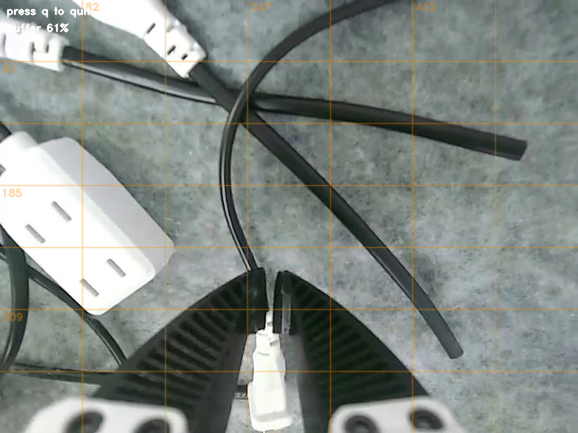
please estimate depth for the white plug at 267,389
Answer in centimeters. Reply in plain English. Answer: The depth is 14.2 centimeters.
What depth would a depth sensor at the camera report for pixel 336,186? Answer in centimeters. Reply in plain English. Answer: Its depth is about 13.1 centimeters.
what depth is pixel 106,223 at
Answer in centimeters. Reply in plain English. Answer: Somewhere near 12.0 centimeters.
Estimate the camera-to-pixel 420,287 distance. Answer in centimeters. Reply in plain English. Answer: Estimated at 13.2 centimeters.
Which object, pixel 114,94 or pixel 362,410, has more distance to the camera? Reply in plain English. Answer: Pixel 114,94 is further away.
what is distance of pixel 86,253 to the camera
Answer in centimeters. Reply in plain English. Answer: It's roughly 12.3 centimeters from the lens.
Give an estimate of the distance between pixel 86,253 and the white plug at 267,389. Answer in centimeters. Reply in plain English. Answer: That's roughly 7.5 centimeters.
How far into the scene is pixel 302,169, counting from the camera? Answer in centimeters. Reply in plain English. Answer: Estimated at 12.0 centimeters.
